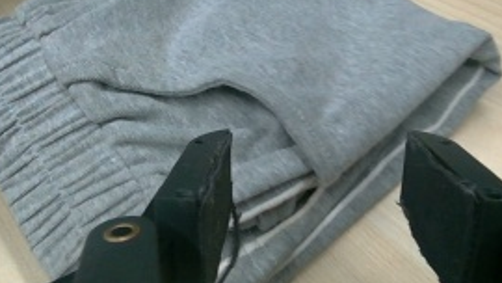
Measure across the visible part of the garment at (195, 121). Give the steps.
Real span ~ 20.6 cm
Opposite edges: (5, 202), (442, 18)
Apparent span = sqrt((442 - 5)**2 + (202 - 18)**2) = 474 px
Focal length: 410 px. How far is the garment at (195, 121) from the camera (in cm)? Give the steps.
Distance from the camera = focal length * real span / apparent span = 410 * 20.6 / 474 = 17.8 cm
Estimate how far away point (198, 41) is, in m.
0.189
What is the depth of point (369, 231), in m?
0.159
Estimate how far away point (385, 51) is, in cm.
17.5
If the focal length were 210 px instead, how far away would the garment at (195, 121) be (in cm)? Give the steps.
Distance from the camera = focal length * real span / apparent span = 210 * 20.6 / 474 = 9.1 cm
